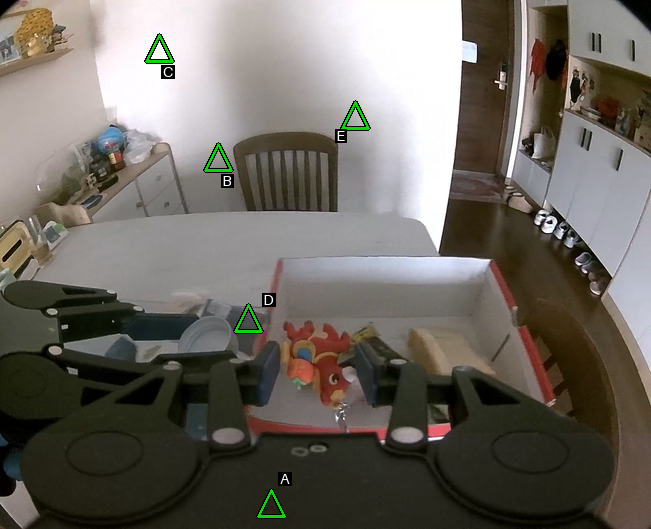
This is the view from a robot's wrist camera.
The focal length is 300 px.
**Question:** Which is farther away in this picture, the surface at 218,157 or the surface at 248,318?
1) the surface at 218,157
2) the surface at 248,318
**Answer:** 1

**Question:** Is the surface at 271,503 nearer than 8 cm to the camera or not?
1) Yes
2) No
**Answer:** 1

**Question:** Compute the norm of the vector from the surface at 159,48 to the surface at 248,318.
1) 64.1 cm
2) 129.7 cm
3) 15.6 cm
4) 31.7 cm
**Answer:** 2

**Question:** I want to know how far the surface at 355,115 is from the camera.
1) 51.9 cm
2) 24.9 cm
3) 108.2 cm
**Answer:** 3

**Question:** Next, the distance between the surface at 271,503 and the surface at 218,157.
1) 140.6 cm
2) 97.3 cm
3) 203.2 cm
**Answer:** 1

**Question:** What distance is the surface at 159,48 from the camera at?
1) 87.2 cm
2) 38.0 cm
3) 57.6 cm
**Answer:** 1

